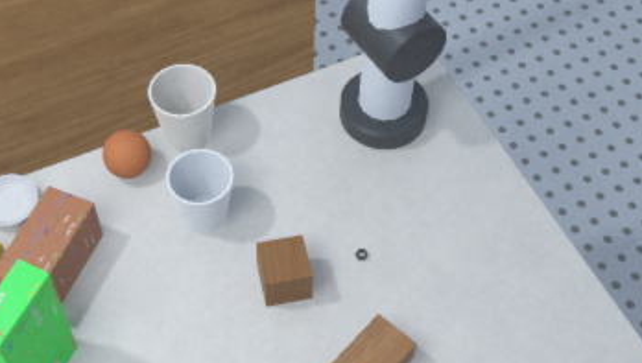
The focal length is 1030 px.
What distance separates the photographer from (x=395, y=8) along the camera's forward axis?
114.5 centimetres

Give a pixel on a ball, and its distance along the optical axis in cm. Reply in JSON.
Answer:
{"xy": [126, 153], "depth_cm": 124.9}

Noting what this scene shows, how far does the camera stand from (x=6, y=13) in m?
1.53

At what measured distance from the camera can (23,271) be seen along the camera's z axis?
1023 millimetres

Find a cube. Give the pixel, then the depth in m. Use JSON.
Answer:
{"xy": [285, 269], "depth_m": 1.170}

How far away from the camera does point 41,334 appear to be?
41.76 inches

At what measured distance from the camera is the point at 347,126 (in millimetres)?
1327

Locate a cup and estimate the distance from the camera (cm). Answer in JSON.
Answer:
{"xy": [183, 98], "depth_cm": 132.1}

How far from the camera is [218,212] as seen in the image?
1.22 meters

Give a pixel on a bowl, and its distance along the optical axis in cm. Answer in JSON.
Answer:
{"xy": [6, 199], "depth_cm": 126.9}

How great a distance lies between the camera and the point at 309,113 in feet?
4.47

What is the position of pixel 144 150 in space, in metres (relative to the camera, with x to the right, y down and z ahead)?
(-0.217, -0.038, 1.263)

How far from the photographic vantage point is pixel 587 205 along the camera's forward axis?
7.258 ft

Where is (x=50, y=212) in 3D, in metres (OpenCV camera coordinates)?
(-0.311, 0.037, 1.178)
